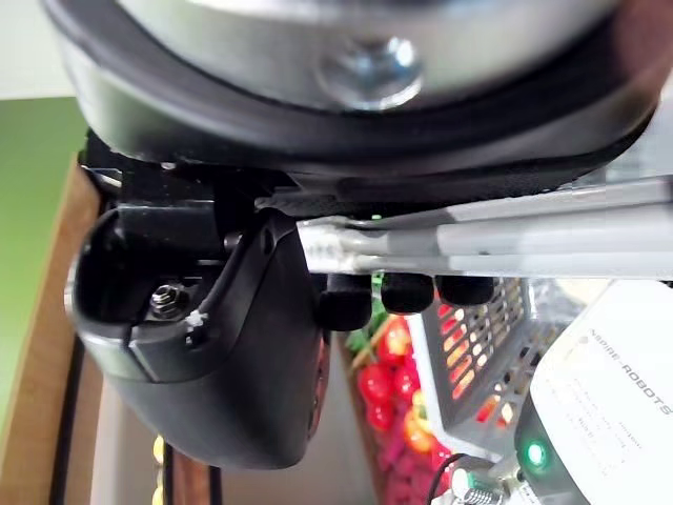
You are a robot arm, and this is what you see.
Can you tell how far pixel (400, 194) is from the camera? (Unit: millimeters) 68 mm
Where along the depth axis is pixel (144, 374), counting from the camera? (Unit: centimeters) 4.9 cm
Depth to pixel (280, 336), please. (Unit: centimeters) 6.6 cm
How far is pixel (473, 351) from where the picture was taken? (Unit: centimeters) 34.8 cm
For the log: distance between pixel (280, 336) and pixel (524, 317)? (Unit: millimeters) 390 mm
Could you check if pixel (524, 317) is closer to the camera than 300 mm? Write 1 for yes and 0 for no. 0
